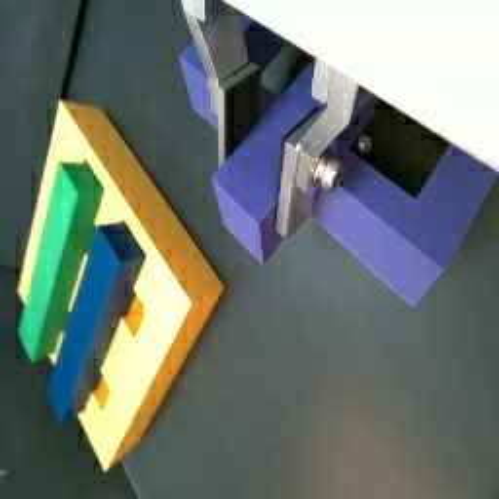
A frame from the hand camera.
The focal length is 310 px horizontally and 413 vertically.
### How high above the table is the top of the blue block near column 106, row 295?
81 mm.

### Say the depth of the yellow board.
268 mm.

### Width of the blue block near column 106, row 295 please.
45 mm.

